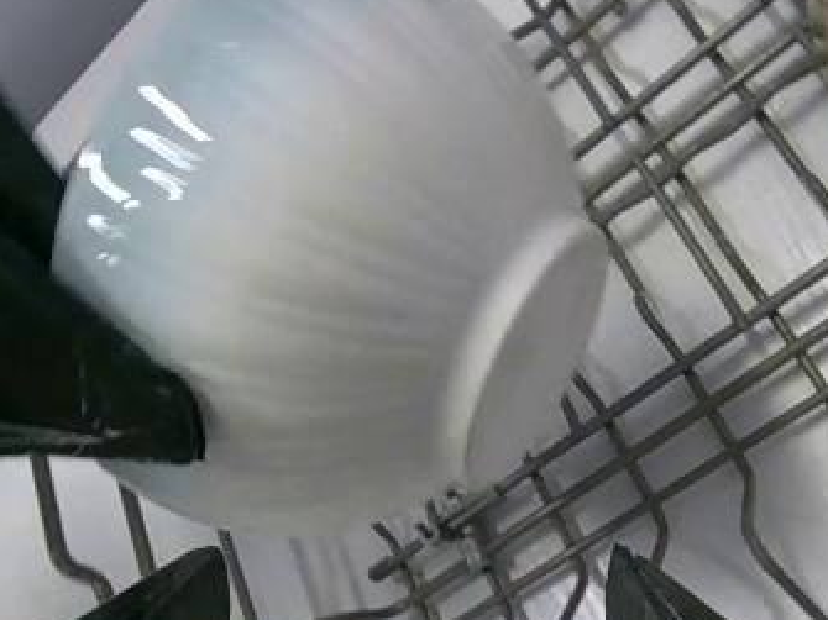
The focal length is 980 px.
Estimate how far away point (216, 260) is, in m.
0.145
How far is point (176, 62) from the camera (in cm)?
14.7
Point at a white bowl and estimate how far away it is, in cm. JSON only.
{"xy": [325, 198], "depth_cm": 14.5}
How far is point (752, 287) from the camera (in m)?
0.282
